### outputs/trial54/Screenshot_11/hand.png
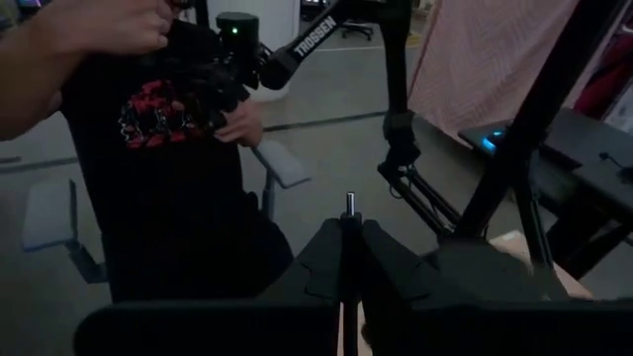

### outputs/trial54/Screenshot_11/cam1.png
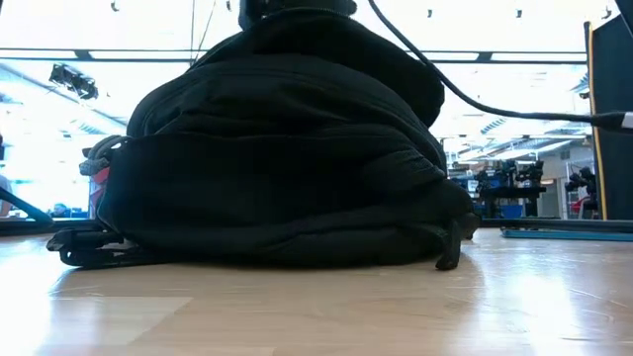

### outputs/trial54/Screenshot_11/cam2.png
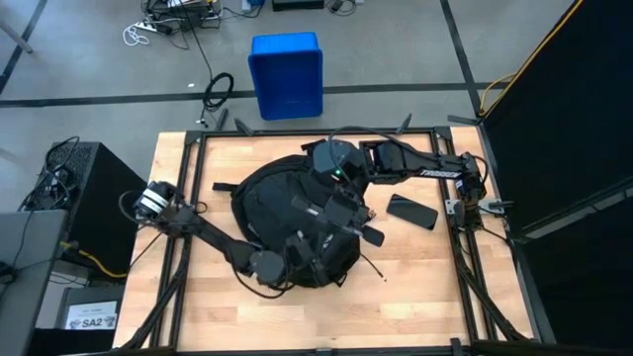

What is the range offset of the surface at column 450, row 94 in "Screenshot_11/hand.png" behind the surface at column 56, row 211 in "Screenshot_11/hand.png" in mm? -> 1589
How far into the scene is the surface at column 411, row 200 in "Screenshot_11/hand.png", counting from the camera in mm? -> 729
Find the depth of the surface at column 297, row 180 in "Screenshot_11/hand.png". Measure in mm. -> 906
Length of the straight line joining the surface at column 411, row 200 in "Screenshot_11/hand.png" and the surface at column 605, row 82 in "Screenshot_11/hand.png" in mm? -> 1607
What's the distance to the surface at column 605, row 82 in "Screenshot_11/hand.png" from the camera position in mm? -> 1605
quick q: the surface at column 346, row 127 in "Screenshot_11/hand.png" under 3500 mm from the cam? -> yes
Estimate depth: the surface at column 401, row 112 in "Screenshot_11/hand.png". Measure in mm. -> 691
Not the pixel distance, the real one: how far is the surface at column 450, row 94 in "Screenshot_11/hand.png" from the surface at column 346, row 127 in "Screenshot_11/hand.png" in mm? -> 794
